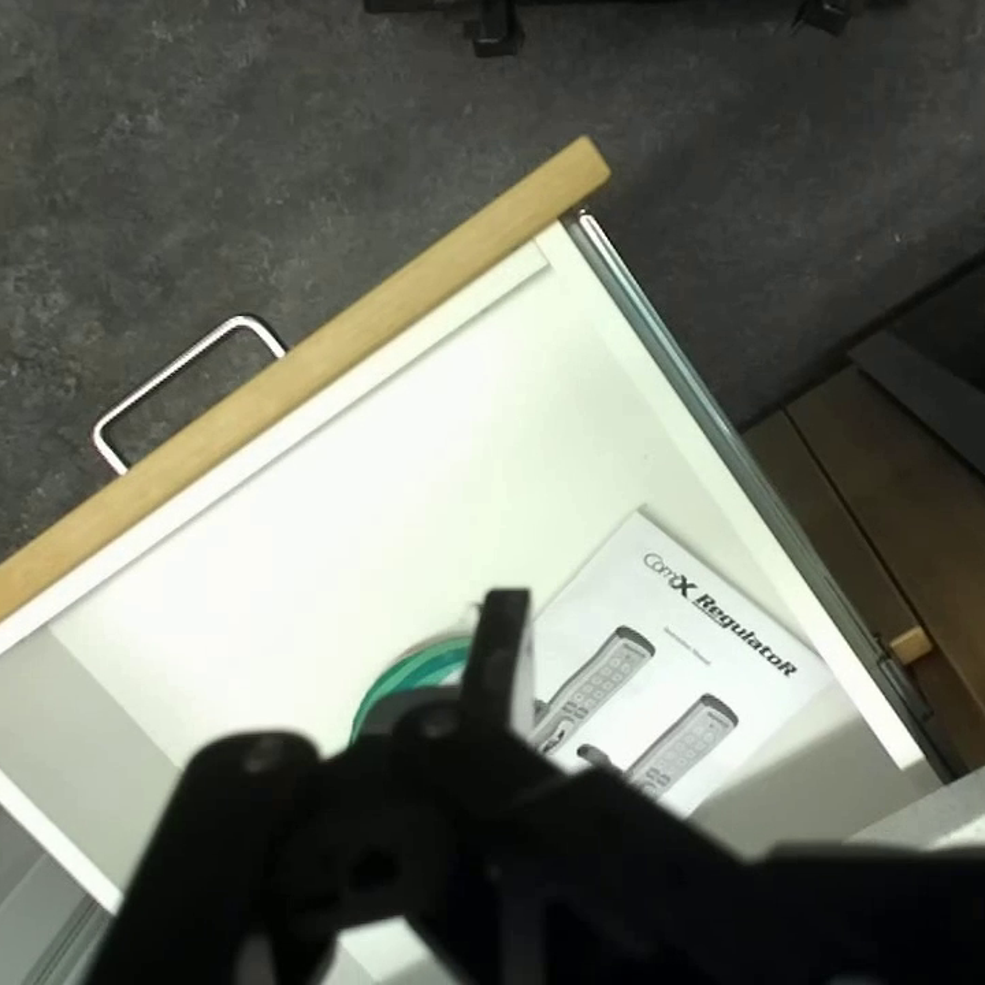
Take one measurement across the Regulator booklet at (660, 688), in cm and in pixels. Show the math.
Real size ≈ 14.6 cm
Edges: (553, 601), (746, 759)
Size in the image = √((746 − 553)² + (759 − 601)²) = 249 px
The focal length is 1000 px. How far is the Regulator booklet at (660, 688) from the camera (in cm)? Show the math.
Depth = focal length × real size / size in the image = 1000 × 14.6 / 249 = 58.6 cm
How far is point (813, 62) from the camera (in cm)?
116.1
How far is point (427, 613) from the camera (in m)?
0.561
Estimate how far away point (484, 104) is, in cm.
119.6
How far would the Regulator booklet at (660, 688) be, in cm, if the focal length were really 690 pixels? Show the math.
Depth = focal length × real size / size in the image = 690 × 14.6 / 249 = 40.5 cm
